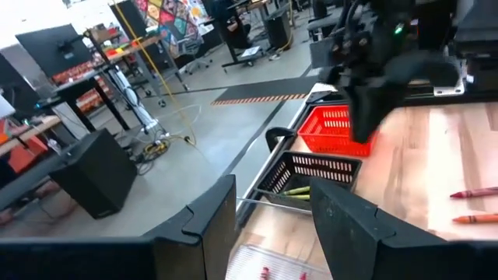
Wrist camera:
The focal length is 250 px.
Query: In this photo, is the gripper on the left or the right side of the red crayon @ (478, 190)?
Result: Left
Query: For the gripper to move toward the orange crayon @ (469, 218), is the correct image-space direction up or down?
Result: Down
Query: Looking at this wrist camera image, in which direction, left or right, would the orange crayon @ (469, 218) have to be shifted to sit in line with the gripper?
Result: Left
